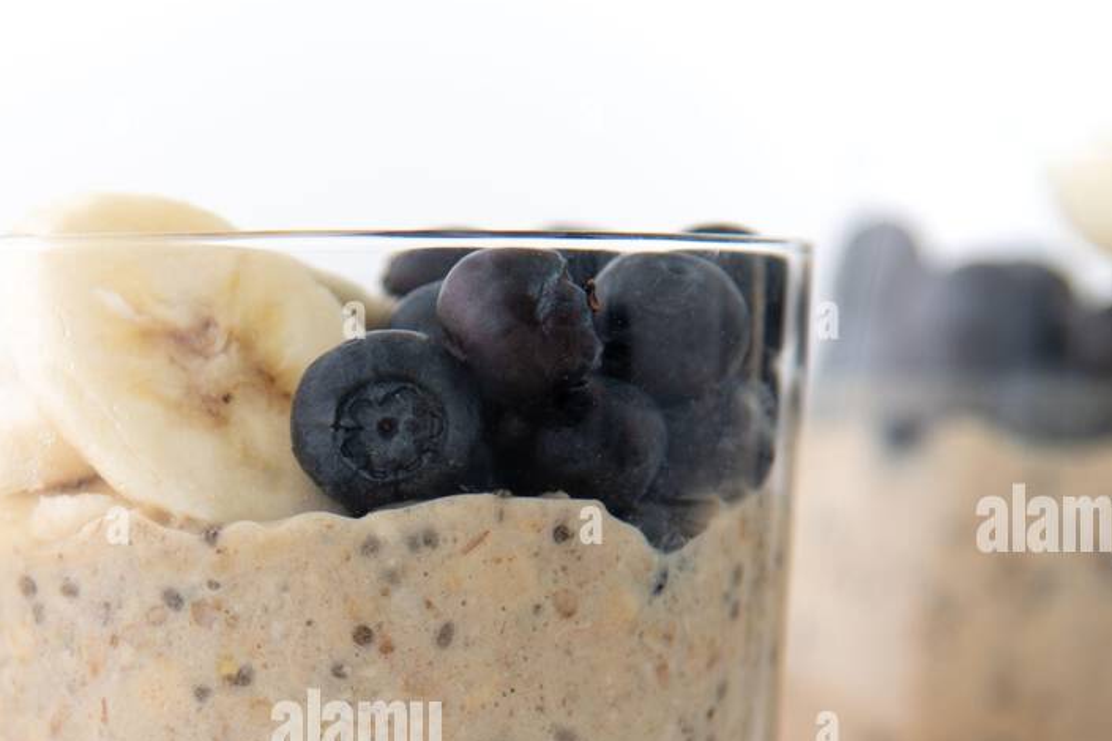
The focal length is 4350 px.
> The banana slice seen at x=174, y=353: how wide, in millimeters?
About 34 millimeters across.
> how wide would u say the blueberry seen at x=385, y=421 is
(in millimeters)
Approximately 16 millimeters.
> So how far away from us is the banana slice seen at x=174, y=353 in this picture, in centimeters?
Looks like 38.2 centimeters.
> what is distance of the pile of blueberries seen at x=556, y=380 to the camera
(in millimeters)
It's 378 millimeters away.
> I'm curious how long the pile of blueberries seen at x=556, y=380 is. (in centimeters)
I'd put the pile of blueberries seen at x=556, y=380 at 4.2 centimeters.
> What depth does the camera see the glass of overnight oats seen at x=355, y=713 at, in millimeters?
Around 381 millimeters.
